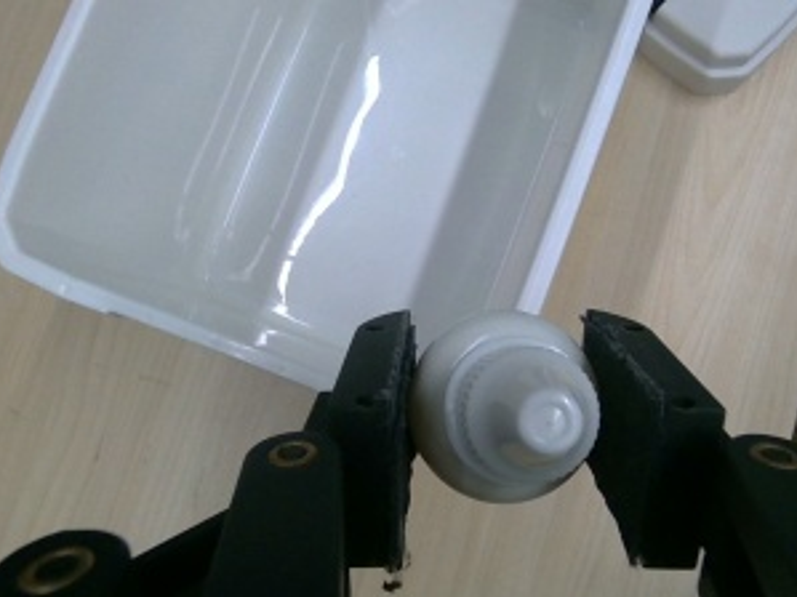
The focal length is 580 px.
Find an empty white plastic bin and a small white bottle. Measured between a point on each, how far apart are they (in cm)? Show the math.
Empty white plastic bin: pixel (283, 171), depth: about 31.5 cm
Small white bottle: pixel (505, 422), depth: about 8.0 cm
Difference in the image plane: about 13.6 cm
Depth difference = 31.5 - 8.0 = 23.5 cm
Distance = sqrt(difference in the image plane^2 + depth difference^2) = sqrt(13.6^2 + 23.5^2) = 27.2 cm
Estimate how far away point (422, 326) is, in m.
0.304
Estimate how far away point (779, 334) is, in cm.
29.7
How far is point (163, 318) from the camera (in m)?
0.180
